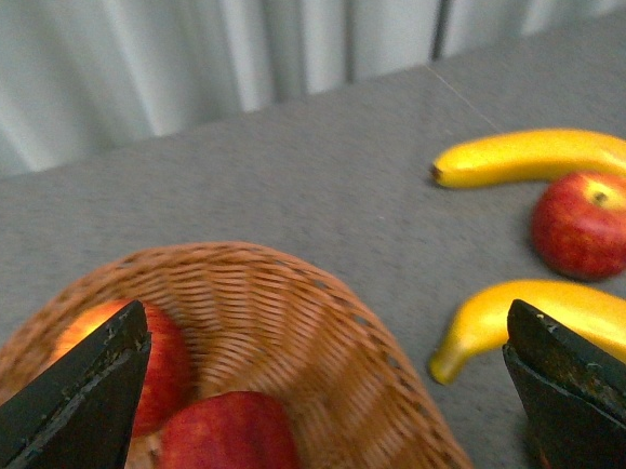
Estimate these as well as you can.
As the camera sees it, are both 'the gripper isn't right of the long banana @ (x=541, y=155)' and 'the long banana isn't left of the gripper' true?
yes
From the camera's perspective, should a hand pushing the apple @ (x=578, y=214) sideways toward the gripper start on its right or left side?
right
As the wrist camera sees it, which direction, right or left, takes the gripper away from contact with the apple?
left
